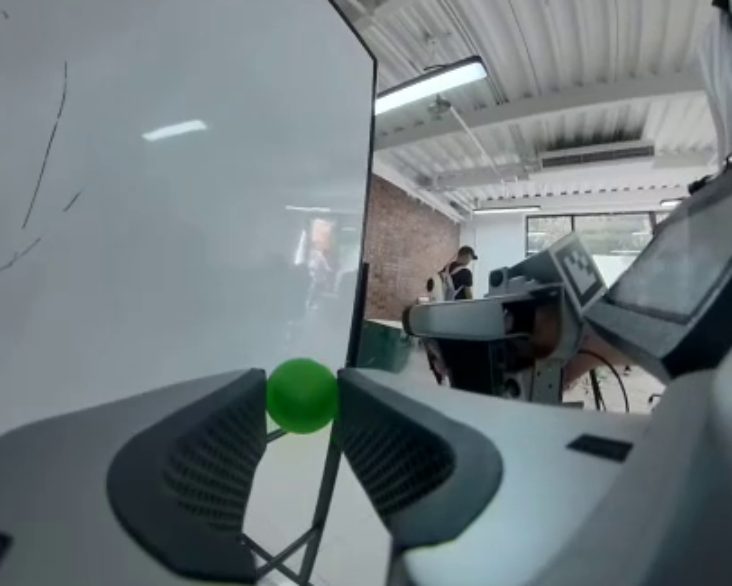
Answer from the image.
Depth reading at pixel [110, 287] in cm? A rough figure will do. Spell it out. -> nineteen centimetres
how far the small round green magnet at pixel [301, 395] from pixel [384, 249]
I need it in cm. A rough figure will do. Spell it out. -> four hundred thirty-three centimetres
Along the optical axis, what's the offset from the small round green magnet at pixel [301, 395] to pixel [264, 155] in cm? A rough figure will do. Spell it out. -> twenty-three centimetres
